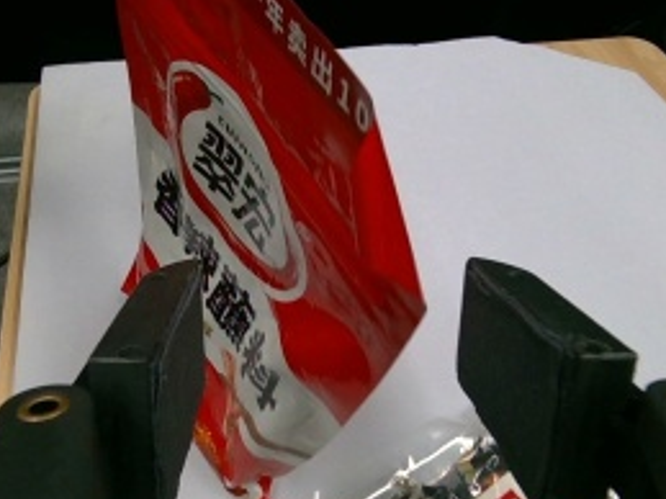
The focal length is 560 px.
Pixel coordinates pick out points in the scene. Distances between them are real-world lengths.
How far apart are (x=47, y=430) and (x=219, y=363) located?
0.512 ft

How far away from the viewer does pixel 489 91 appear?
1.567 feet

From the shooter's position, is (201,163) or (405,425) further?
(405,425)

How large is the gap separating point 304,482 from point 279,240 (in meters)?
0.14

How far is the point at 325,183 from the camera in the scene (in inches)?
5.33

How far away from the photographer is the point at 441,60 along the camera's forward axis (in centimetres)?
50.0

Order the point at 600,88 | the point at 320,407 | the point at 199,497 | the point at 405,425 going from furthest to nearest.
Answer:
1. the point at 600,88
2. the point at 405,425
3. the point at 199,497
4. the point at 320,407

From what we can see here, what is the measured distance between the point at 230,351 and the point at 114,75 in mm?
321

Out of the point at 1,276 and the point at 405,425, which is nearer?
the point at 405,425

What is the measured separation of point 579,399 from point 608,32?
1602 millimetres

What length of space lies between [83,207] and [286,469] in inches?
9.02

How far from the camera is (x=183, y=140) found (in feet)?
0.59

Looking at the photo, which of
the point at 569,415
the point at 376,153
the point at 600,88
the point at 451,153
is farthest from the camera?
the point at 600,88

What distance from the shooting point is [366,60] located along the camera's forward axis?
0.49 metres

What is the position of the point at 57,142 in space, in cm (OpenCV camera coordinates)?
(-19.6, -7.6, 38.5)

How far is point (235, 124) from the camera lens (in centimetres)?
15.6

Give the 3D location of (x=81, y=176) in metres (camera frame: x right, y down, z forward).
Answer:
(-0.171, -0.050, 0.366)

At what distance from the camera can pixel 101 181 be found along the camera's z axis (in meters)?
0.36

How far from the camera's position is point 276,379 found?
184 mm

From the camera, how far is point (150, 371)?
0.217 ft

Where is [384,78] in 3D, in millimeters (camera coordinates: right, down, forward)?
(42, -142, 474)

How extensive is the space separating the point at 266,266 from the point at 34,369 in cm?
18.1

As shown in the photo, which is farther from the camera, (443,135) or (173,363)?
(443,135)
